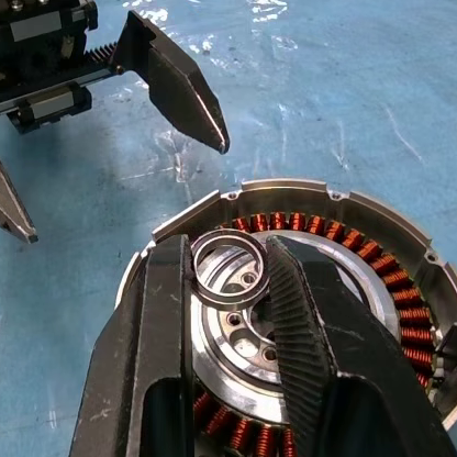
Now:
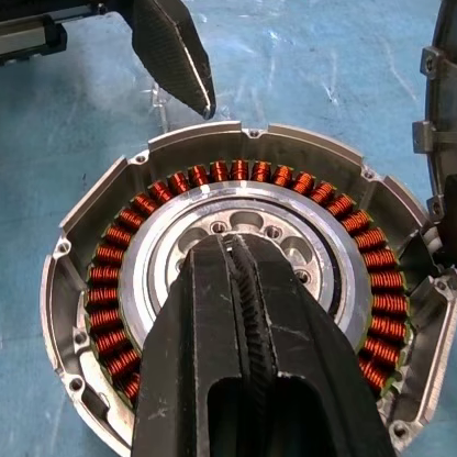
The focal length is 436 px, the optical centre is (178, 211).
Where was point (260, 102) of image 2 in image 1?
[276, 172]
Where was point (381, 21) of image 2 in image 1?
[380, 87]
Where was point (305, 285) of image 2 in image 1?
hidden
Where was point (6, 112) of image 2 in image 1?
[42, 197]
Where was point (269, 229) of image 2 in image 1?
hidden
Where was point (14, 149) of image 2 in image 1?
[53, 232]
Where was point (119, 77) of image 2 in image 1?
[143, 157]
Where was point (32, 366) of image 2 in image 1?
hidden
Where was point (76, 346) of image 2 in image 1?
hidden
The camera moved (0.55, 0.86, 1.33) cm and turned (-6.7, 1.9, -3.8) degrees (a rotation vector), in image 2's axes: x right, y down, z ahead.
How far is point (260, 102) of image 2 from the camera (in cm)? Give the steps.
In image 1: (276, 172)
Lens distortion: small
Corrected for the turn = (276, 172) rotated by (6.7, -1.9, 3.8) degrees = (266, 127)
Shift in y = 127 - 102 = 25 px
Pixels from centre = 127 - 211 = -84 px
Depth = (focal length * move down - pixels from centre * move ahead) / shift = (436 * 0.86 - (-84) * 1.33) / 25 = (374.96 - (-111.72)) / 25 = 486.68 / 25 = 19.5 cm
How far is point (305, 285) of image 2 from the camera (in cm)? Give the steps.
In image 1: hidden, so can't triangulate
Depth ~ 10.5 cm
